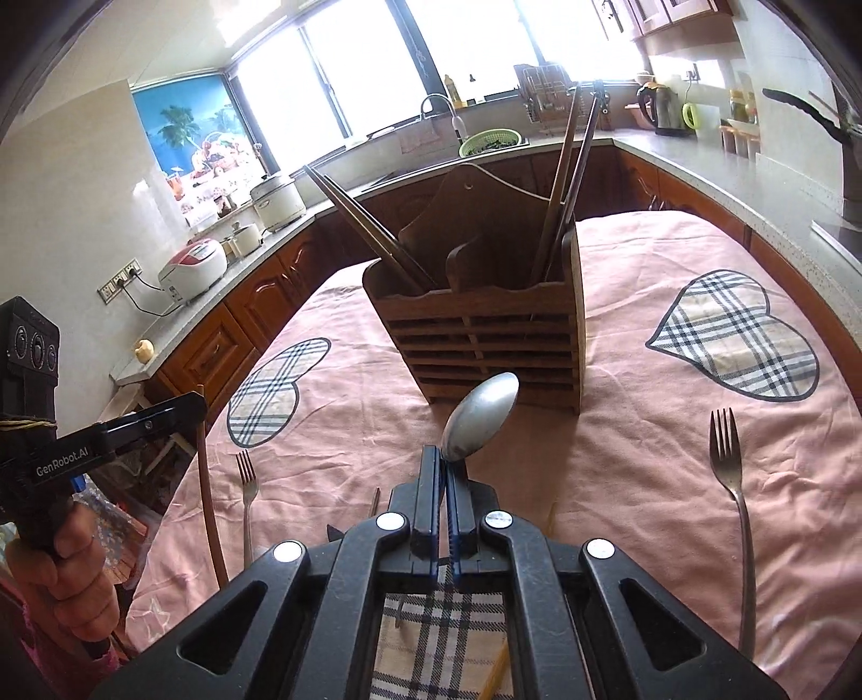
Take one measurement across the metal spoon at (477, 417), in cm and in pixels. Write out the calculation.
Physical size ≈ 3.5 cm
Edge pixels: (443, 456), (515, 375)
Apparent size = sqrt((515 - 443)^2 + (456 - 375)^2) = 108 px
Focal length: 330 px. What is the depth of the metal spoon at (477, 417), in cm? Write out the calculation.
Distance = focal length * physical size / apparent size = 330 * 3.5 / 108 = 10.7 cm
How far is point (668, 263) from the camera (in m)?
0.33
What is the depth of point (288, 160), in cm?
201.0
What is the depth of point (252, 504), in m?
0.28
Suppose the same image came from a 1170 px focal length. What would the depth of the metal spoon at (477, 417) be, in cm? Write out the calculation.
Distance = focal length * physical size / apparent size = 1170 * 3.5 / 108 = 37.9 cm
